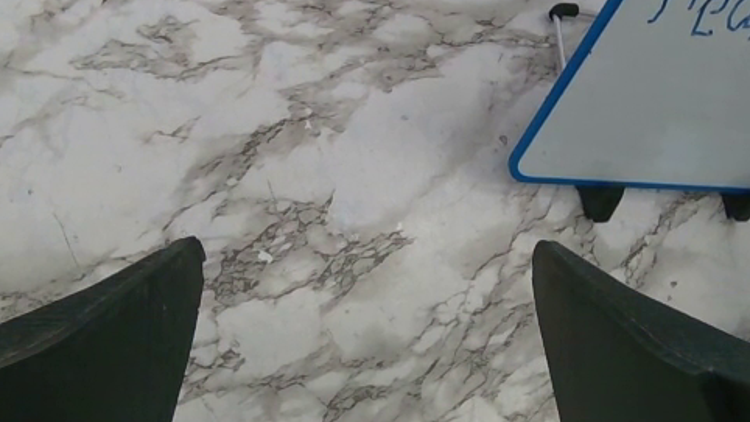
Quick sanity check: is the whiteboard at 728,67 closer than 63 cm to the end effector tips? yes
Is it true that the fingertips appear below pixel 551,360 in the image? no
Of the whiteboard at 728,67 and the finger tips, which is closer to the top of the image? the whiteboard at 728,67
